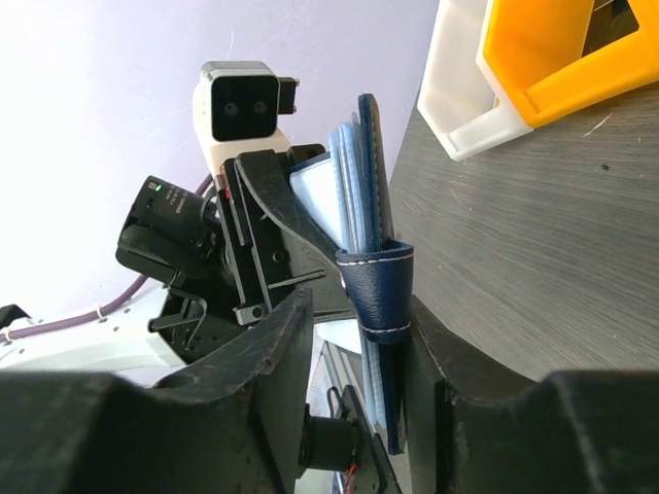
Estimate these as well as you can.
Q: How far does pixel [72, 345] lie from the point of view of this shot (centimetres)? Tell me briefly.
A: Approximately 39.3 cm.
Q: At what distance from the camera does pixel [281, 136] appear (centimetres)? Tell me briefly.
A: Its depth is about 29.6 cm.
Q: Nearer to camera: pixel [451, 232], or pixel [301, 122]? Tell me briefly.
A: That's pixel [451, 232].
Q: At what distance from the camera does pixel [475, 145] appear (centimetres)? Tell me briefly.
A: Depth: 39.2 cm.
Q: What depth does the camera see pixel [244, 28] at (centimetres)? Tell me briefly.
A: Its depth is about 69.3 cm.
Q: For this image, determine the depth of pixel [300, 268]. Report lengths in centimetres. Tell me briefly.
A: Looks like 23.7 cm.
